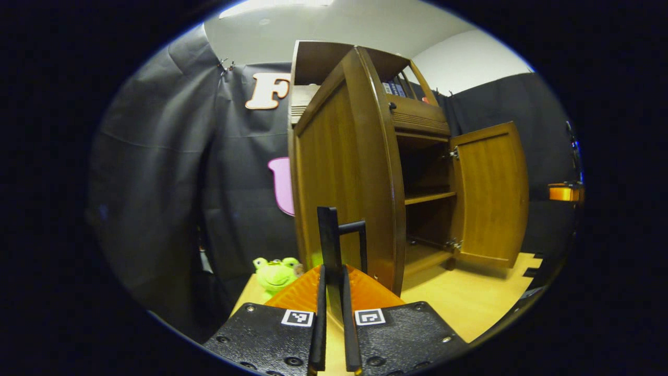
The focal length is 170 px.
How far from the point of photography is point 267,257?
0.71 meters

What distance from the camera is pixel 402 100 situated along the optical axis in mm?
437

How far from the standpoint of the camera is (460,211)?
0.48 meters

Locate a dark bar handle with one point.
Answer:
[334, 246]

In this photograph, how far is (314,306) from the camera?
0.07m

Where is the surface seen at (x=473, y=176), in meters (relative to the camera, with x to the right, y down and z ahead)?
(0.463, -0.055, 0.405)

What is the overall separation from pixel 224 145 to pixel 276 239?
1.886 ft

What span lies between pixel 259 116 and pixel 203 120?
11.83 inches

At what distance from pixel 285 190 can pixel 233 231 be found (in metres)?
0.33

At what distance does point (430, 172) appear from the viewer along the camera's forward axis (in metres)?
0.62

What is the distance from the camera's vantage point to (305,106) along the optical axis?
0.36m

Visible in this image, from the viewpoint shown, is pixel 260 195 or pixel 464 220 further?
pixel 260 195

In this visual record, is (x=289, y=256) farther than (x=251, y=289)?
Yes

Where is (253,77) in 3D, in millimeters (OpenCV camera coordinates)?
(-460, -751, 671)

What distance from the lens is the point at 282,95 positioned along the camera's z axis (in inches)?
28.82

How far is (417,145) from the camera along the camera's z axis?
56.2 cm

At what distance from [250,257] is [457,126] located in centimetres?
165.9

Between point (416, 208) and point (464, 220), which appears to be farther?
point (416, 208)
